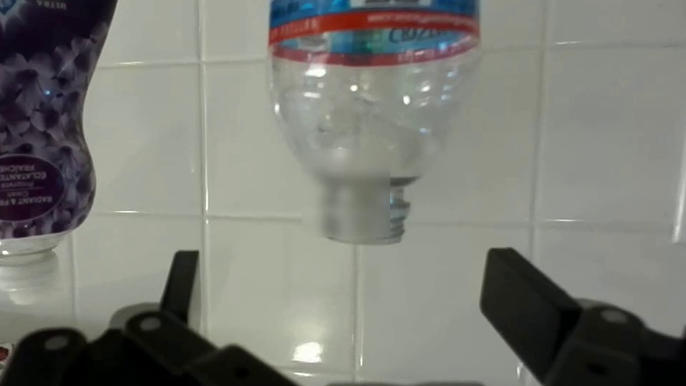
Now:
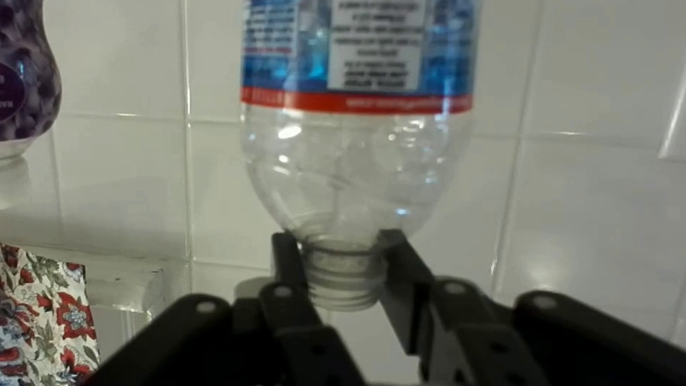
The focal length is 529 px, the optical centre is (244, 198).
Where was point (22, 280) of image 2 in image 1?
hidden
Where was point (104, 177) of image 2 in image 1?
[121, 275]
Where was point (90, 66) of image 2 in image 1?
[112, 167]
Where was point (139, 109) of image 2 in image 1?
[158, 206]
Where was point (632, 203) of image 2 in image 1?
[652, 289]
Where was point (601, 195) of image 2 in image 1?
[619, 281]
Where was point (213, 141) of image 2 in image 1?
[230, 236]
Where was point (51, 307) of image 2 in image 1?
out of view
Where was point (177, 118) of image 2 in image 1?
[195, 215]
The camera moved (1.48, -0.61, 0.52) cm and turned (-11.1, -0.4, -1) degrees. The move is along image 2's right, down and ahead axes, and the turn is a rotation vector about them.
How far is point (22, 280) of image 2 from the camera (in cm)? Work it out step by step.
Match in image 1: hidden, so can't triangulate
Depth by eye ≈ 40.0 cm
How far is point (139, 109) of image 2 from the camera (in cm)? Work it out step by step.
Match in image 1: (158, 206)
Lens distortion: small
Corrected for the turn = (158, 206) rotated by (11.1, 0.4, 1) degrees = (161, 101)
Parallax in x = 161 − 139 = 22 px
Pixels from centre = 161 − 244 = -83 px
Depth = (focal length × move right − pixels from centre × move ahead) / parallax = (529 × 1.48 − (-83) × 0.52) / 22 = (782.92 − (-43.16)) / 22 = 826.08 / 22 = 37.5 cm
